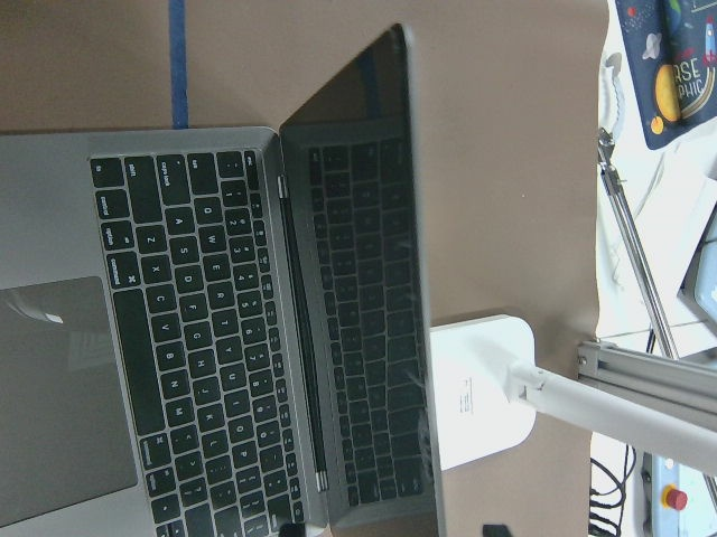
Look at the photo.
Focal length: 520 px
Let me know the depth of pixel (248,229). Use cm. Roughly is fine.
I'd estimate 36 centimetres.
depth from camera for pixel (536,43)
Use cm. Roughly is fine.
I'd say 48 centimetres.
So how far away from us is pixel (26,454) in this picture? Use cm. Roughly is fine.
Roughly 30 centimetres.
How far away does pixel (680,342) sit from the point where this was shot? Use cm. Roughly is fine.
Roughly 80 centimetres.
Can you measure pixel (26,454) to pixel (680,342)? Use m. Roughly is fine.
About 0.84 metres, straight-line.
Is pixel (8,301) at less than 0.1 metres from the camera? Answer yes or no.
no
